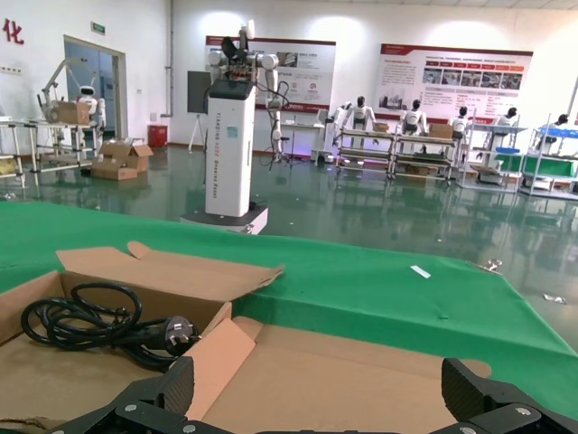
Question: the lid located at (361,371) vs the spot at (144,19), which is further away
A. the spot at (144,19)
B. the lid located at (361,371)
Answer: A

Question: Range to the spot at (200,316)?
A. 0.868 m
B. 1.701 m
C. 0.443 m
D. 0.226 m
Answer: C

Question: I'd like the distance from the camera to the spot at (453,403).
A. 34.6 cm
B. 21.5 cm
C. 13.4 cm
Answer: C

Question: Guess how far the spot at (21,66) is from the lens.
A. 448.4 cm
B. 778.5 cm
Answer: A

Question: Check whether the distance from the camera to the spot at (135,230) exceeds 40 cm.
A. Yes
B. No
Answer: A

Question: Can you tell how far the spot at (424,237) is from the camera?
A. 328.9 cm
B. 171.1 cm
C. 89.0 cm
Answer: A

